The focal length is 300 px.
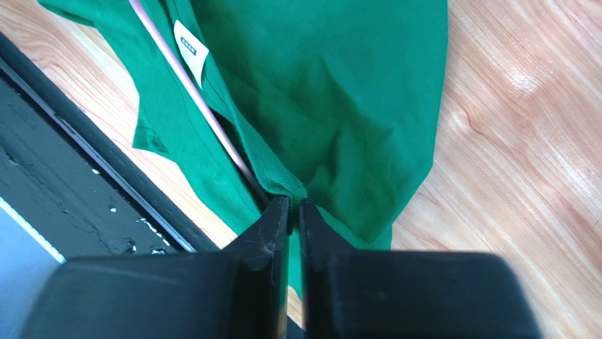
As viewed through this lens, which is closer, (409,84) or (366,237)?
(409,84)

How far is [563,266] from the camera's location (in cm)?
25.0

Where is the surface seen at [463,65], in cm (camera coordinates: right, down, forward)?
(12.7, -7.9, 23.0)

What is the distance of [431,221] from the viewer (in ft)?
0.861

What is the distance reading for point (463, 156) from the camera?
245mm

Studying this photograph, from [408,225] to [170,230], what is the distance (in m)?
0.243

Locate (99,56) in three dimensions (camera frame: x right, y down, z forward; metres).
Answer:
(-0.188, -0.107, 0.286)

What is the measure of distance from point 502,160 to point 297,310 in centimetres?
23.4

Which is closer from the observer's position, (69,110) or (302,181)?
(302,181)

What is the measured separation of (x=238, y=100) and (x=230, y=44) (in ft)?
0.145

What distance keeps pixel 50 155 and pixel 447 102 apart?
1.296 ft

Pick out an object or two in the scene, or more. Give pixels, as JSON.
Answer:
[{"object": "pink wire", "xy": [194, 95]}]

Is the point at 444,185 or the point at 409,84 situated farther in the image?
the point at 444,185

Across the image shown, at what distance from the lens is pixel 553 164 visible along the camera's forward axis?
23.4cm

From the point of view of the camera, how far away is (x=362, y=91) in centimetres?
23.0

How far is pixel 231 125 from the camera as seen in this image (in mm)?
179

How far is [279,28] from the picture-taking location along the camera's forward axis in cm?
23.3

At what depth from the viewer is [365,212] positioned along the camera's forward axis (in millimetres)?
255
